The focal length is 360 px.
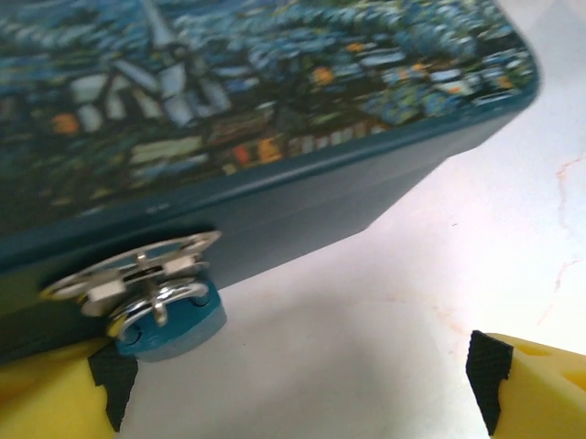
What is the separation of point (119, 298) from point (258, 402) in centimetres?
6.1

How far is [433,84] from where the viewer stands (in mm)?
64

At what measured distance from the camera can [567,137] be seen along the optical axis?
0.642 ft

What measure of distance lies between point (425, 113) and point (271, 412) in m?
0.091

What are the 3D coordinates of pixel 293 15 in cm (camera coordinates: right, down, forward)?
(0.0, -3.5, 6.2)

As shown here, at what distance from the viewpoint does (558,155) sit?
18.8 cm

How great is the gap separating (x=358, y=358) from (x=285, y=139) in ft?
0.294

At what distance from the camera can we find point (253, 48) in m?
0.057

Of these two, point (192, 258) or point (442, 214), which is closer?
point (192, 258)

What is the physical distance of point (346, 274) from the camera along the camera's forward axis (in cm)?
12.8

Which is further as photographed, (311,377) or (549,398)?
(311,377)

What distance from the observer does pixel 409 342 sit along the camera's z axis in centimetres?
12.4

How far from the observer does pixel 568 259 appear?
160mm

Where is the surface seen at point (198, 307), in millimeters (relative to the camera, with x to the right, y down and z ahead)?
(-21, 19, 77)

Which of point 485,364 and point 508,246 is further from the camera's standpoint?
point 508,246

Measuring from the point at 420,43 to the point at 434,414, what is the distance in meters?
0.111

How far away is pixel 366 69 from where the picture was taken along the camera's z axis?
0.202 feet

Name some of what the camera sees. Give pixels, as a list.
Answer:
- padlock [169, 320]
- silvery hasp [136, 269]
